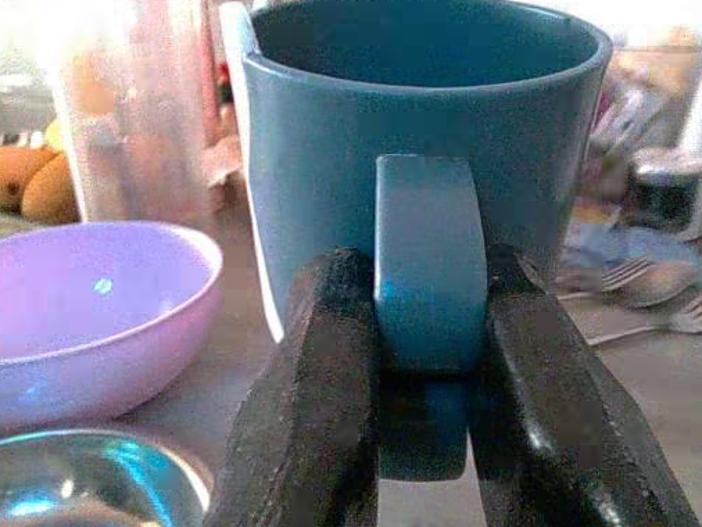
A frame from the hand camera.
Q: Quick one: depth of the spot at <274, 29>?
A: Close to 13.3 cm.
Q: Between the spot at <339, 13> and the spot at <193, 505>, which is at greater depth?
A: The more distant is the spot at <193, 505>.
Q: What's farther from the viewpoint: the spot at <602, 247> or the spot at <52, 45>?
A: I'd go with the spot at <602, 247>.
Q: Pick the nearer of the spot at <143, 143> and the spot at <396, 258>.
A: the spot at <396, 258>
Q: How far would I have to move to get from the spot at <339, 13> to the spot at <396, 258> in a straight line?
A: approx 10.1 cm
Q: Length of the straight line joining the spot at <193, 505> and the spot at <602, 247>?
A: Just about 35.0 cm.
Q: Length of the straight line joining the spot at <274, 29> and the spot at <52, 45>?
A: They're about 27.0 cm apart.
